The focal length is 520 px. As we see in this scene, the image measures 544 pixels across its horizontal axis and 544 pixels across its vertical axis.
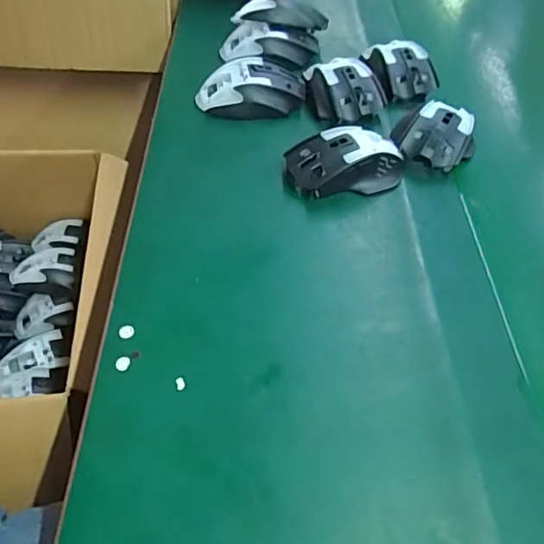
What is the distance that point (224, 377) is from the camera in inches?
13.97

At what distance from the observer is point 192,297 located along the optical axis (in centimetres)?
39.7

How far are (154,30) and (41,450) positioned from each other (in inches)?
20.36

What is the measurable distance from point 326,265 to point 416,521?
197 millimetres

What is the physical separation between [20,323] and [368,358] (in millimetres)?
508

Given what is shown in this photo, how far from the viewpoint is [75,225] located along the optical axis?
0.756 metres

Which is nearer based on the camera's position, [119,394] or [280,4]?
[119,394]

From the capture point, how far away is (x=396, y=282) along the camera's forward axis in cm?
41.0

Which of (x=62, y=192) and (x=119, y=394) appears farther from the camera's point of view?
(x=62, y=192)

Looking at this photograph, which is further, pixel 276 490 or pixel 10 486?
pixel 10 486

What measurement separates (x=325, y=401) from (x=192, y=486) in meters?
0.100

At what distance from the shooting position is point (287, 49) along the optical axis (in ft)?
1.950

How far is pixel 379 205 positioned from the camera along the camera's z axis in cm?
46.7

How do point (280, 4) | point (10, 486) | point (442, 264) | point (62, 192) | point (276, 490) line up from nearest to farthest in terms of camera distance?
point (276, 490), point (442, 264), point (10, 486), point (280, 4), point (62, 192)

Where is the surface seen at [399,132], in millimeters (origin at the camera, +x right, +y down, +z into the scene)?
(126, -138, 511)

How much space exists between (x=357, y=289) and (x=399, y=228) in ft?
0.259

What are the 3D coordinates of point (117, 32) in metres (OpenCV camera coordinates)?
(-0.200, -0.310, 0.667)

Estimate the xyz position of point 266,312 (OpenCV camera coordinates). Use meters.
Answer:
(-0.004, 0.030, 0.389)

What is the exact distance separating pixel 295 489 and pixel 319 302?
0.458 feet

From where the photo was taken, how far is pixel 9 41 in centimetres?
68.1

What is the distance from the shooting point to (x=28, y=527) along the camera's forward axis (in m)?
0.376

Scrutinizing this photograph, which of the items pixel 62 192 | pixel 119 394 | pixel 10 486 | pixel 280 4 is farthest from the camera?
pixel 62 192

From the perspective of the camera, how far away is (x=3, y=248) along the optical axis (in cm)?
71.3
